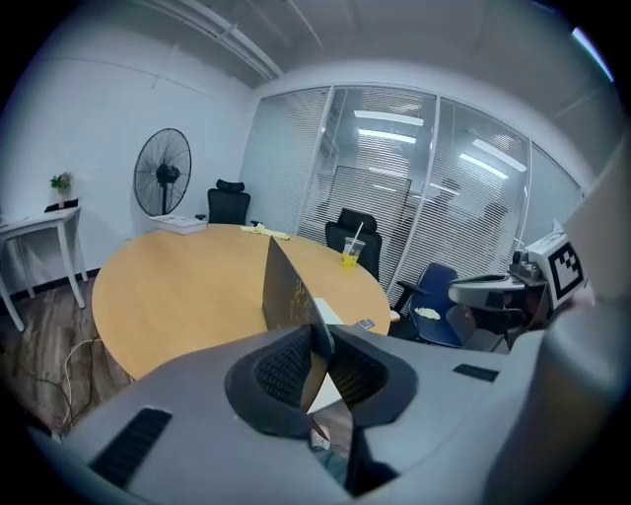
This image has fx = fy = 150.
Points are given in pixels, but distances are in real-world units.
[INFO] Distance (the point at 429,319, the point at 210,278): 129.2 centimetres
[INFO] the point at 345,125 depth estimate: 120.6 centimetres
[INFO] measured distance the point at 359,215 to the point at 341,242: 28.2 centimetres
